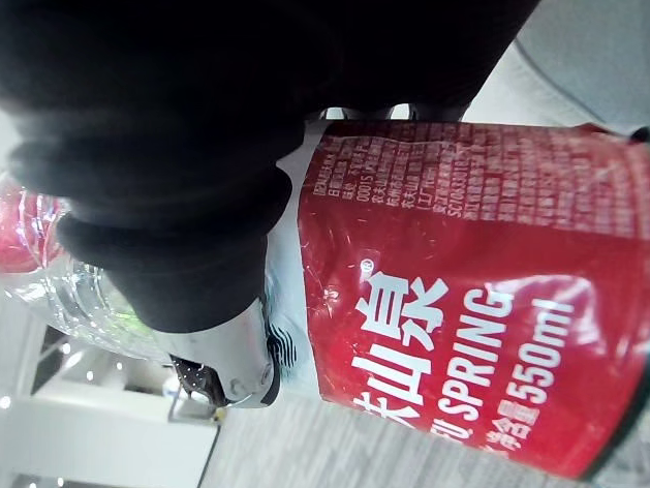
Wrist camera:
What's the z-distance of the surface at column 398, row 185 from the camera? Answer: 6.8 cm or so.
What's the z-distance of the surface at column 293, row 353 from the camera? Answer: 7.9 cm or so.
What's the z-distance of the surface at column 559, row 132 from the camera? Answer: 7.1 cm or so.
